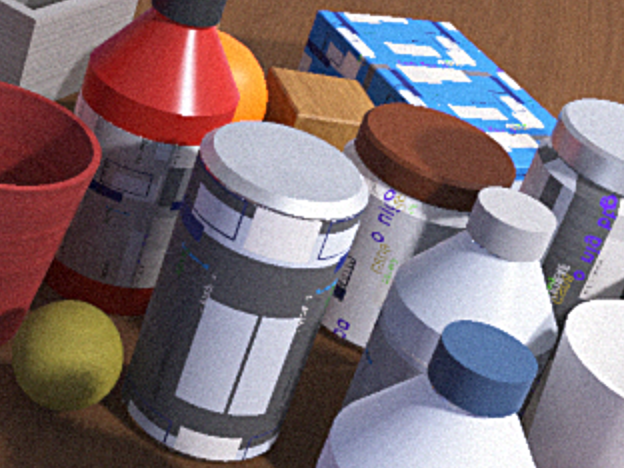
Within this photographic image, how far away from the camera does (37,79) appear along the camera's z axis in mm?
805

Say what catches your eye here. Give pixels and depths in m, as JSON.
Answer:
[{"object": "bin", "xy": [19, 33], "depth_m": 0.782}]

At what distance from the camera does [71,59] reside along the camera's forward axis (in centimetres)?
82.7

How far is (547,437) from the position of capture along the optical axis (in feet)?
1.84

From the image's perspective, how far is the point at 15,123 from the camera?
0.65 metres

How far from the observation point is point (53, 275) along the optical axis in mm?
679

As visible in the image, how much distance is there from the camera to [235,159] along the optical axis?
1.862ft

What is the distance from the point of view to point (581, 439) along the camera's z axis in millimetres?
545
